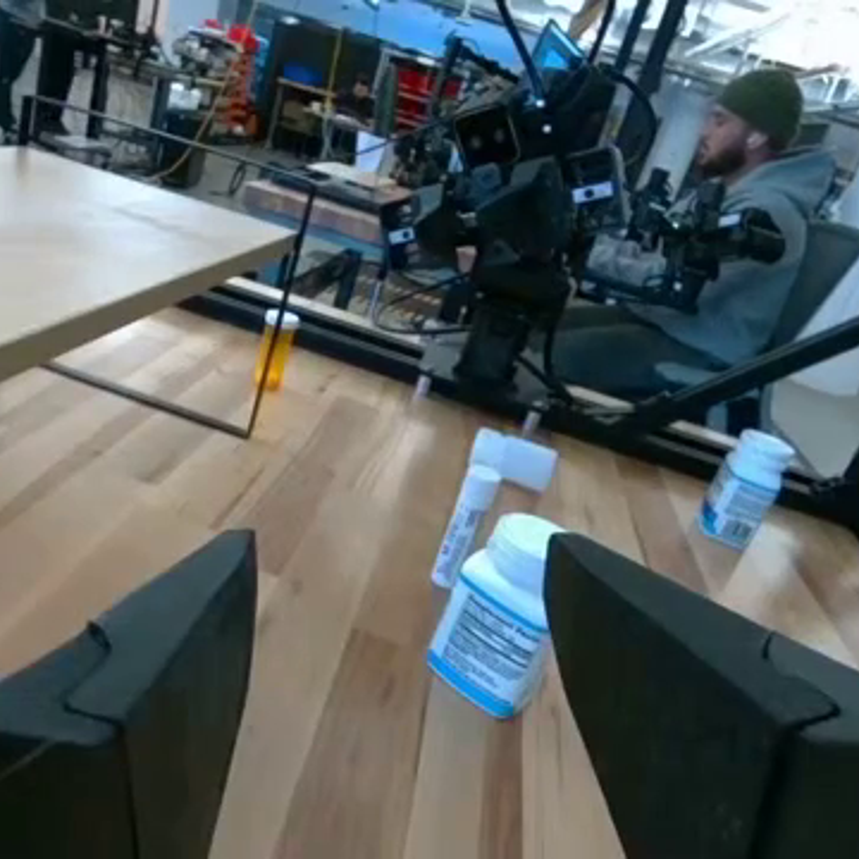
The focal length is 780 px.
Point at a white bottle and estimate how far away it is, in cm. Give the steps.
Pixel: (487, 654)
Edges: (470, 698), (543, 521)
Apparent span = √((543 - 470)² + (698 - 521)²) = 191 px
Real span ≈ 8.9 cm
Depth = focal length × real span / apparent span = 780 × 8.9 / 191 = 36.3 cm
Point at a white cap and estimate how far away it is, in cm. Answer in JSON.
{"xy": [523, 533], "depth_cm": 34.4}
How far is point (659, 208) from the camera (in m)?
0.536
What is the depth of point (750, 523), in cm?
59.8
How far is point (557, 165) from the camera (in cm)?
55.4
